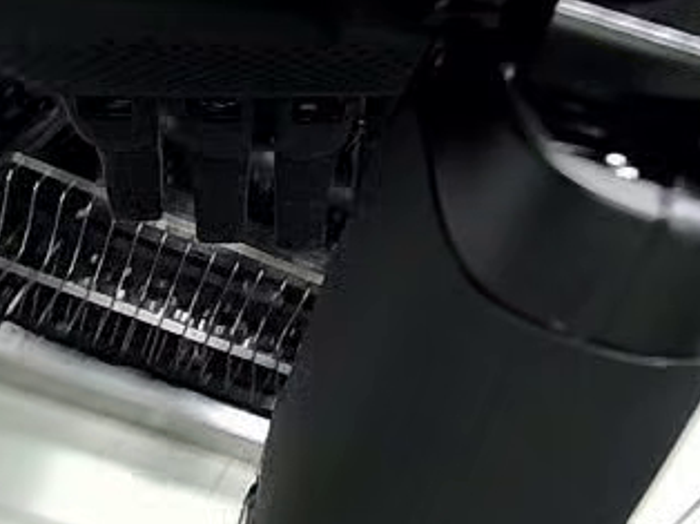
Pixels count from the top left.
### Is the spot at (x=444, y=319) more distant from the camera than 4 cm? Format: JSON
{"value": true}

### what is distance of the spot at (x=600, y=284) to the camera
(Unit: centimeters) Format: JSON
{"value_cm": 6.7}

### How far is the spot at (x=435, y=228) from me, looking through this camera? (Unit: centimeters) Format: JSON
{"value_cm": 7.0}

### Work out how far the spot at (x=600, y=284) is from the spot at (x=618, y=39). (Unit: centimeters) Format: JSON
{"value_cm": 2.2}

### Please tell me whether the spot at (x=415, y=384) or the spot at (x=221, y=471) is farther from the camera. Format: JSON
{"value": "spot at (x=221, y=471)"}

